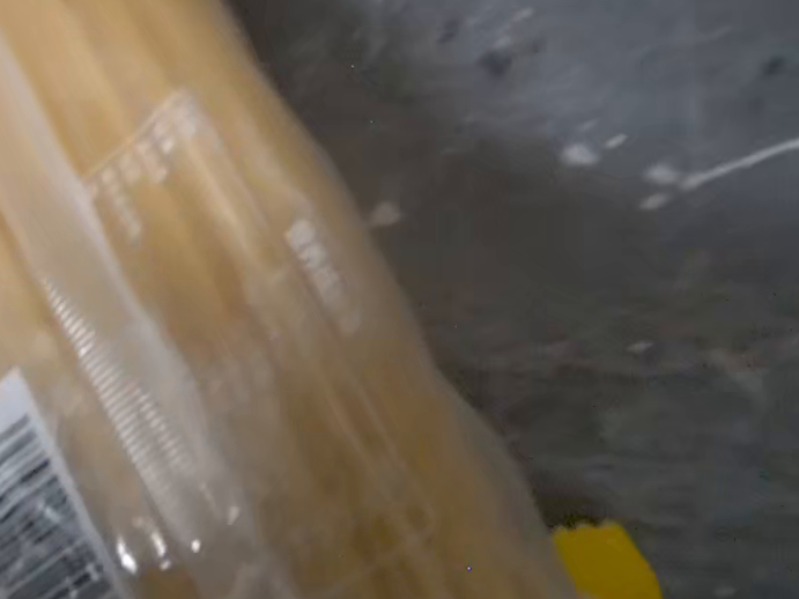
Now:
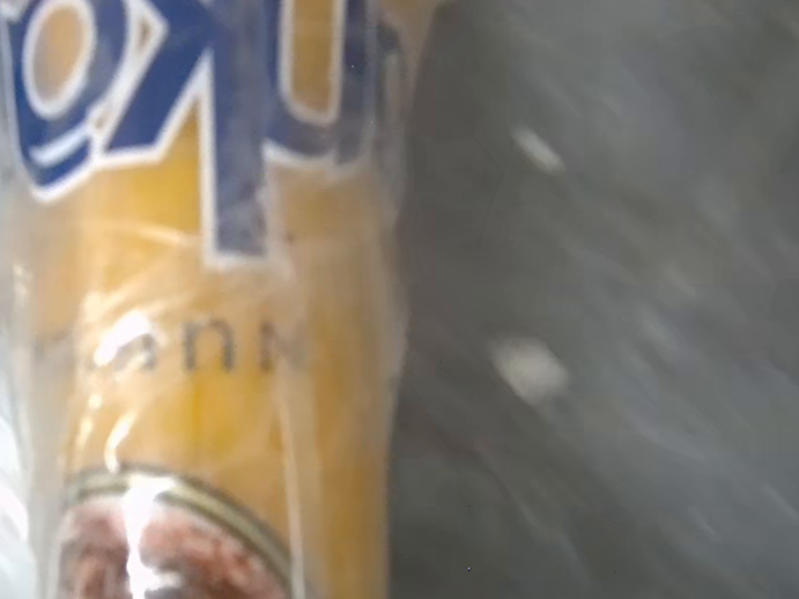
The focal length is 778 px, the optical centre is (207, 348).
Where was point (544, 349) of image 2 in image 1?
out of view
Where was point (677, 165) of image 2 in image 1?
out of view
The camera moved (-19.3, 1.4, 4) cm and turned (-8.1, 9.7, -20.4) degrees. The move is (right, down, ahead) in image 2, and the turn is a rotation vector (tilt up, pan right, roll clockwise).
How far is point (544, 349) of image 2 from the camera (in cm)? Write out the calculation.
In image 1: out of view, so can't triangulate
Estimated depth ~ 10.6 cm
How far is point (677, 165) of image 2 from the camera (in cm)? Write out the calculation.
In image 1: out of view, so can't triangulate
Estimated depth ~ 10.2 cm
